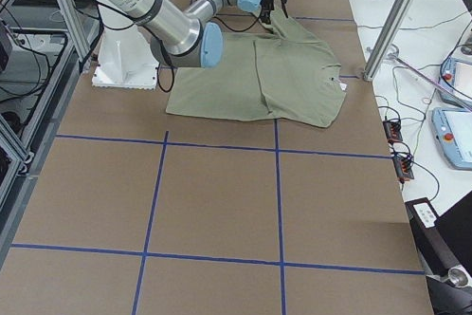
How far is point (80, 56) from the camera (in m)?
1.418
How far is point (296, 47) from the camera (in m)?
1.558
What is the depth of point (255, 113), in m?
1.330
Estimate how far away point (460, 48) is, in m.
1.683
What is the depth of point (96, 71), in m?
1.447
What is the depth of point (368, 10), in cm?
191.0
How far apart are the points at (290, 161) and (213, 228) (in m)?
0.365
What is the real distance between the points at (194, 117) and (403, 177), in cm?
79.3
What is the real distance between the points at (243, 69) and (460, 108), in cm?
91.8
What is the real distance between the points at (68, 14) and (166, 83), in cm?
42.9
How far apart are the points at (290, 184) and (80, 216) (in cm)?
67.9
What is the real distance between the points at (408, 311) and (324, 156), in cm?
52.3
